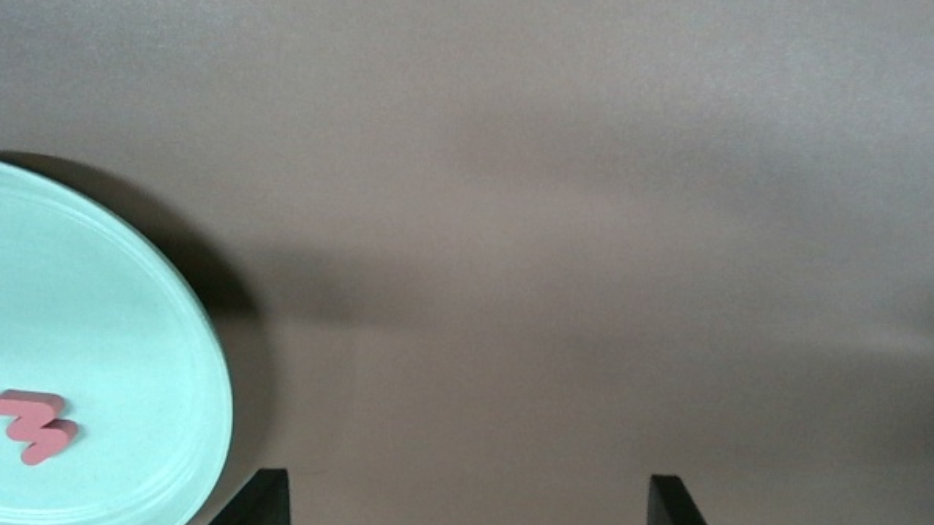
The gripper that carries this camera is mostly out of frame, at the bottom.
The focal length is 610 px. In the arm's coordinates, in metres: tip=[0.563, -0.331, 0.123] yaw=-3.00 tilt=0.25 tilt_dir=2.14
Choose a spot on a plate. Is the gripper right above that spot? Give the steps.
Plate: at (106, 330)
Where the gripper would land: (456, 322)
Gap right in the picture ≈ -0.154 m
Gap up in the picture ≈ 0.007 m
Picture right, in the arm's axes = (cos(yaw), sin(yaw)) = (cos(-3.00), sin(-3.00)) = (-0.990, -0.141)
Picture up, in the arm's axes = (-sin(yaw), cos(yaw)) = (0.141, -0.990)
Move = gap right × picture right + gap up × picture up = -0.154 × (-0.990, -0.141) + 0.007 × (0.141, -0.990) = (0.153, 0.015) m
New position = tip + move = (0.563, -0.331) + (0.153, 0.015) = (0.716, -0.316) m
Distance to move = √(0.153² + 0.015²) = 0.154 m
Lined up (within 0.02 m)? 0.154 ≥ 0.02, so no
